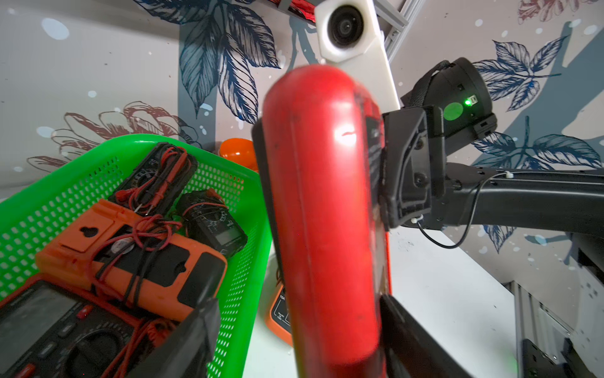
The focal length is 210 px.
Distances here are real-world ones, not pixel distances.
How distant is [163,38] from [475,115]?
457mm

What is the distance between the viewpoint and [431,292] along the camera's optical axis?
0.482 m

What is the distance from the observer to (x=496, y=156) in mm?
620

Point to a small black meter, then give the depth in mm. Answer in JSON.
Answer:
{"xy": [211, 225], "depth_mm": 334}

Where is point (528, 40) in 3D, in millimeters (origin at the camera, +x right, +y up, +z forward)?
(573, 335, 524)

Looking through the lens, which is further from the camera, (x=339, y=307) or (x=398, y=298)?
(x=398, y=298)

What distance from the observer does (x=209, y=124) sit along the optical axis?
51.0cm

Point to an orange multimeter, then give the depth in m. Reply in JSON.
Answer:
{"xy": [130, 255], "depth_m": 0.229}

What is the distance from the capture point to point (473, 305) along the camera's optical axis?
508 mm

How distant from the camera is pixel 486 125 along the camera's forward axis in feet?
0.646

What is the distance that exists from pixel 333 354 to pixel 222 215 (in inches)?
12.72

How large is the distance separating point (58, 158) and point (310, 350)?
0.499 meters

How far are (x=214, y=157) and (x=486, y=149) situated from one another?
0.757 meters

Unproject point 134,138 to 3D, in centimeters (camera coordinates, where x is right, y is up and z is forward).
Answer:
(-25.8, 6.8, 33.4)

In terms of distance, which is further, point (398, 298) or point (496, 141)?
point (496, 141)

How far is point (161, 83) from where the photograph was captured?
396mm

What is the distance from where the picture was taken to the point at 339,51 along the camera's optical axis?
0.138 metres

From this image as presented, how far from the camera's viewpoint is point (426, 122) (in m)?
0.139

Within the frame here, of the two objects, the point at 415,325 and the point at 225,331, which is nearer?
the point at 415,325
